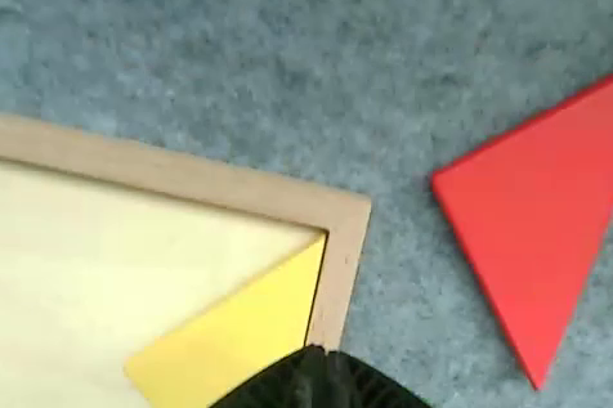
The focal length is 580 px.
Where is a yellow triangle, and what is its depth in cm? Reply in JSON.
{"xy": [228, 336], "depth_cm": 16.2}
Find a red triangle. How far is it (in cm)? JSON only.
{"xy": [558, 196], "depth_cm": 14.9}
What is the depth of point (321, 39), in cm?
14.9
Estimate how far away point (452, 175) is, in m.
0.15
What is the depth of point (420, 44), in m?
0.15
